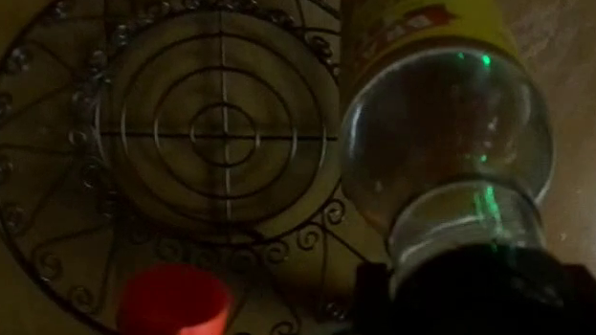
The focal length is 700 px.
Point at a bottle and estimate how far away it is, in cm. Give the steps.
Location: (450, 118)
Opposite edges: (340, 125), (529, 77)
Size in pixels = sqrt((529 - 340)^2 + (125 - 77)^2) = 195 px
True size: about 5.2 cm
Distance from the camera = focal length * true size / size in pixels = 700 * 5.2 / 195 = 18.7 cm
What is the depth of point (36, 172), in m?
0.583
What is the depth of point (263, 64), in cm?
54.5
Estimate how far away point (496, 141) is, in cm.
17.8
